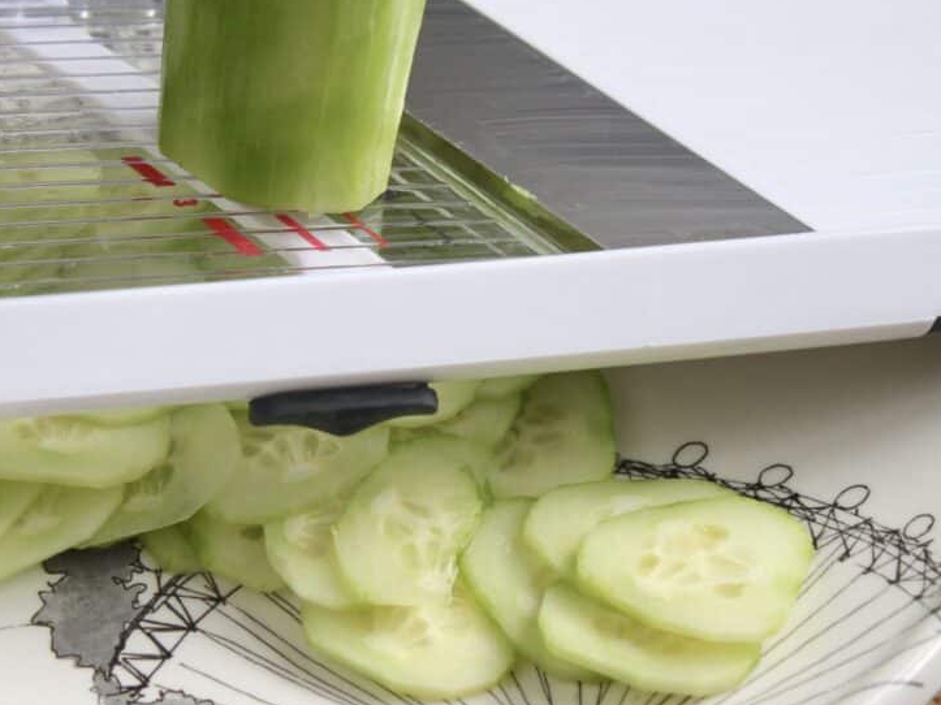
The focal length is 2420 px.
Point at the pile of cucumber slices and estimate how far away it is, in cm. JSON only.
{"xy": [363, 532], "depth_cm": 48.4}
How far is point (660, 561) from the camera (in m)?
0.469
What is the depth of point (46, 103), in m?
0.517
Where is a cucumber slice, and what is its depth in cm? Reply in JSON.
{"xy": [699, 567], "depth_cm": 47.0}
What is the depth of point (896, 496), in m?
0.499
